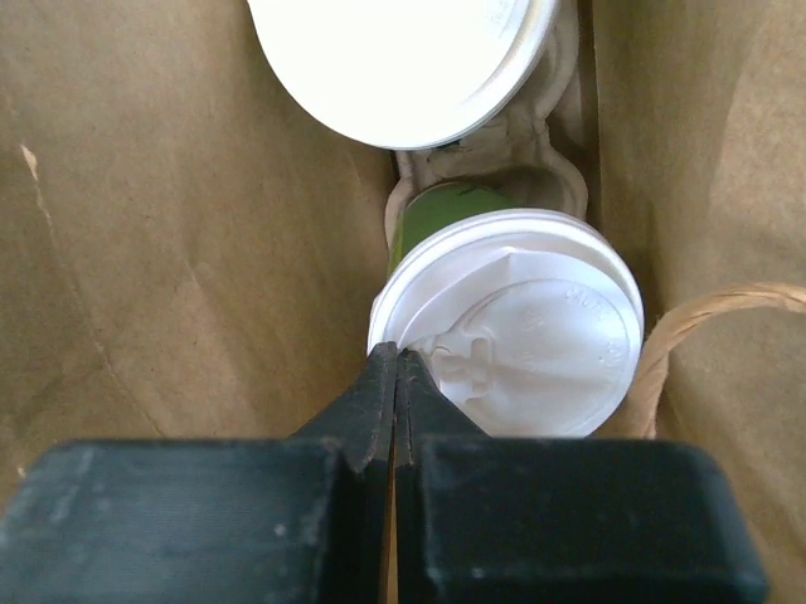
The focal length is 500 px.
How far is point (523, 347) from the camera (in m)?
0.147
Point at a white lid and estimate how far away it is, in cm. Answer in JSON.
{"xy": [401, 74], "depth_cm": 13.6}
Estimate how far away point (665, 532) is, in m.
0.031
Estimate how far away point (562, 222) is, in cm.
14.0
